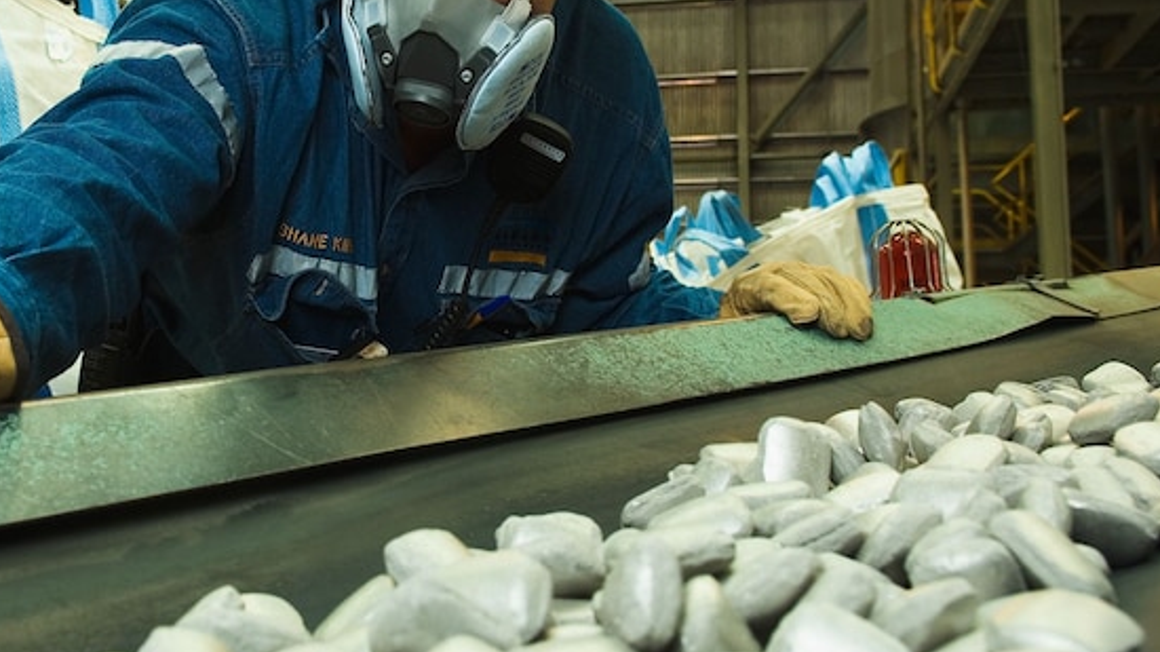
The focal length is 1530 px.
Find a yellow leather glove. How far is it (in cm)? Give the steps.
Pixel: (802, 298)
Edge pixels: (732, 285), (870, 309)
Span in pixels = sqrt((870 - 732)**2 + (309 - 285)**2) = 140 px
Physical span ~ 10.4 cm
Depth = focal length * physical span / span in pixels = 1530 * 10.4 / 140 = 113.7 cm
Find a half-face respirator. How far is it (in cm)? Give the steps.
Pixel: (446, 43)
Edge pixels: (346, 43), (553, 45)
Span in pixels = sqrt((553 - 346)**2 + (45 - 43)**2) = 207 px
Physical span ~ 14.1 cm
Depth = focal length * physical span / span in pixels = 1530 * 14.1 / 207 = 104.2 cm
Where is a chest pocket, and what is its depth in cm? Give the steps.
Pixel: (315, 311)
Edge pixels: (252, 288), (376, 332)
Span in pixels = sqrt((376 - 252)**2 + (332 - 288)**2) = 132 px
Physical span ~ 9.9 cm
Depth = focal length * physical span / span in pixels = 1530 * 9.9 / 132 = 114.8 cm
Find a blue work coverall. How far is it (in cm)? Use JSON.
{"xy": [302, 193], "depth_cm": 113.3}
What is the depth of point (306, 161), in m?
1.134
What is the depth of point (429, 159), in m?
1.181
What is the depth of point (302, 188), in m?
1.133
